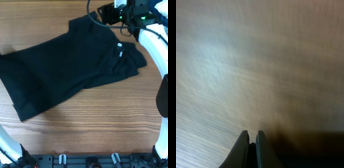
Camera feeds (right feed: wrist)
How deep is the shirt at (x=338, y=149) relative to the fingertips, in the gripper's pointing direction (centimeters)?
2.1 cm.
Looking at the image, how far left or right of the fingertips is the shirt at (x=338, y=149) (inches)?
2.9 in to the right, approximately.
